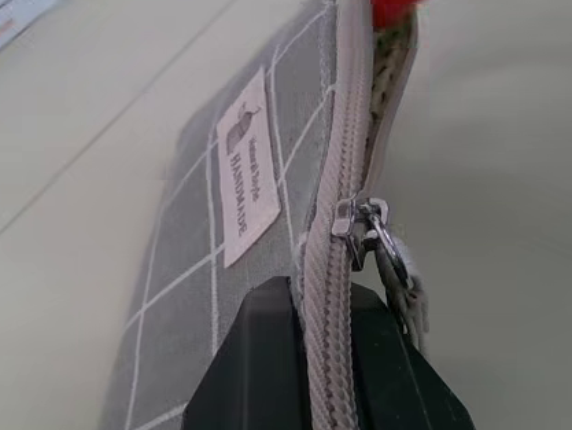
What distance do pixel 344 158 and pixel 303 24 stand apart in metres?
0.073

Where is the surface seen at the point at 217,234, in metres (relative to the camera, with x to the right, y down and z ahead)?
(-0.019, 0.005, 0.149)

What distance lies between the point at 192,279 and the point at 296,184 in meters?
0.049

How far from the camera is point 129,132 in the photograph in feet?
0.991

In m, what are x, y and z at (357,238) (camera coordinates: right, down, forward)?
(0.010, 0.003, 0.080)

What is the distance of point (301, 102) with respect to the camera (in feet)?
0.436

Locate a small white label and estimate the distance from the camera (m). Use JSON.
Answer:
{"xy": [247, 184], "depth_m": 0.144}

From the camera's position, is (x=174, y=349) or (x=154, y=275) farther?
(x=154, y=275)

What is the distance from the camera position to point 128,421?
143 millimetres

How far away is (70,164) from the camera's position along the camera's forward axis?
294mm

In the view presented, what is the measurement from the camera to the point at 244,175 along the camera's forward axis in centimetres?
14.9

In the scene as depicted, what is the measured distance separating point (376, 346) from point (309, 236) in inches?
0.76

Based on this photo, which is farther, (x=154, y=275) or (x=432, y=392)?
(x=154, y=275)

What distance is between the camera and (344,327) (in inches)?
2.72

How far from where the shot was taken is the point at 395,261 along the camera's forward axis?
77mm

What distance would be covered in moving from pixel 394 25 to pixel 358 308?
94mm

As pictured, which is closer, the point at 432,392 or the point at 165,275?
the point at 432,392

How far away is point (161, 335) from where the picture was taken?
15.1 cm
